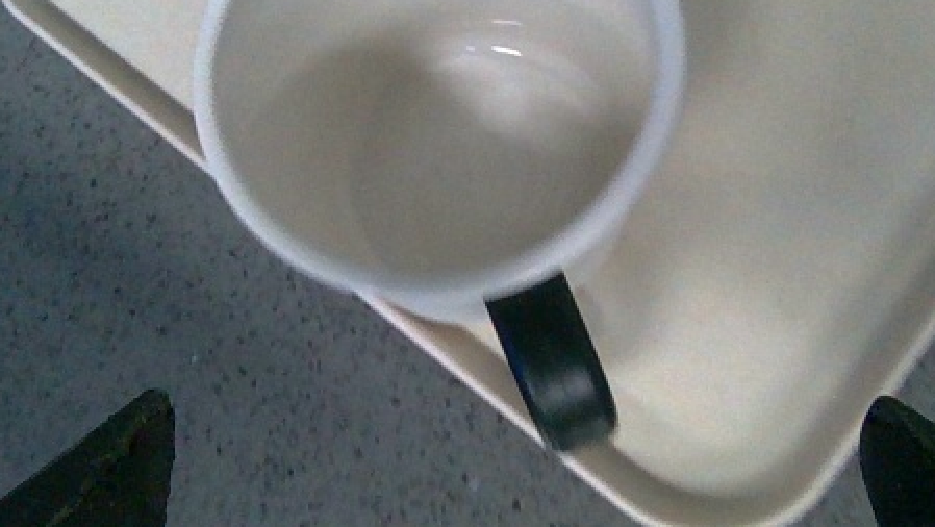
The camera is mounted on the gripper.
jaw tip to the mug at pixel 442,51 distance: 15.9 cm
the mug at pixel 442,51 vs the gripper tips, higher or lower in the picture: higher
